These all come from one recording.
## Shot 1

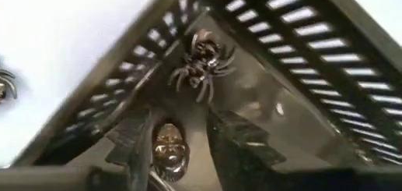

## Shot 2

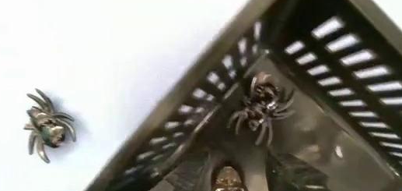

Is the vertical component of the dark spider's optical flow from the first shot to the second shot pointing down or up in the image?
down

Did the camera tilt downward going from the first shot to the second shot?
no

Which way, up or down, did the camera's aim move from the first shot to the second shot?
up

